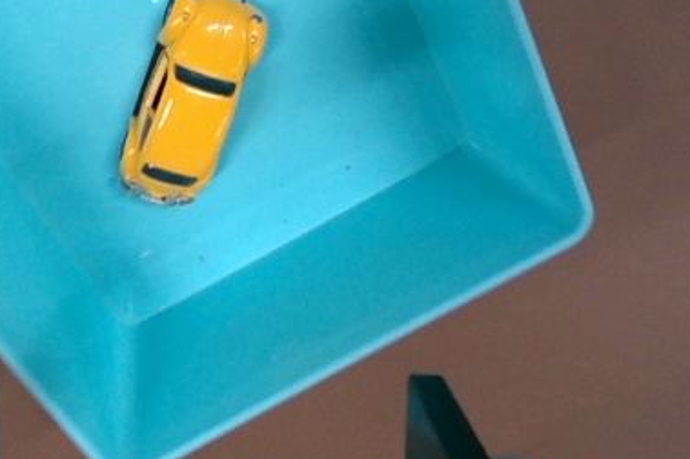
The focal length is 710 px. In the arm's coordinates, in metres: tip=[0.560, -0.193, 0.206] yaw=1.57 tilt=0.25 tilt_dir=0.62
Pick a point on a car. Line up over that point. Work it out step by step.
Car: at (190, 93)
Where the gripper would land: (170, 146)
Offset right in the image ~ 0.010 m
Offset up in the image ~ 0.025 m
Image right, in the arm's axes = (cos(yaw), sin(yaw)) = (cos(1.57), sin(1.57)) = (0.001, 1.000)
Image up, in the arm's axes = (-sin(yaw), cos(yaw)) = (-1.000, 0.001)
Move = offset right * image right + offset up * image up = 0.010 * (0.001, 1.000) + 0.025 * (-1.000, 0.001) = (-0.025, 0.010) m
Goal = tip + move = (0.560, -0.193) + (-0.025, 0.010) = (0.535, -0.183) m
Length of the move = sqrt((-0.025)**2 + 0.010**2) = 0.027 m
Already lined up (within 0.02 m)? 0.027 >= 0.02, so no
